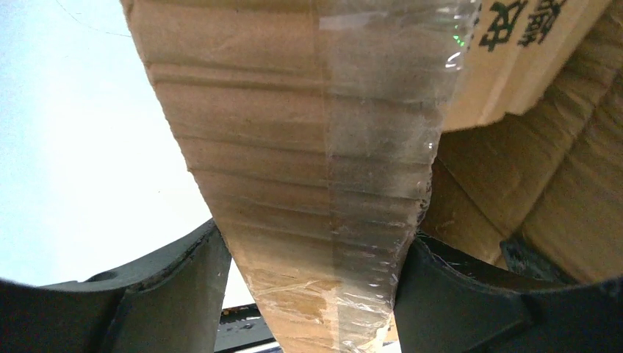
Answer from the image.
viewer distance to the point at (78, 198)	29.8 centimeters
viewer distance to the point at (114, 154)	30.7 centimeters
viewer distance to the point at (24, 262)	28.7 centimeters
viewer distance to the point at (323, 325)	13.0 centimeters
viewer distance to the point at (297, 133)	7.1 centimeters
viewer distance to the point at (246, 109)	6.9 centimeters
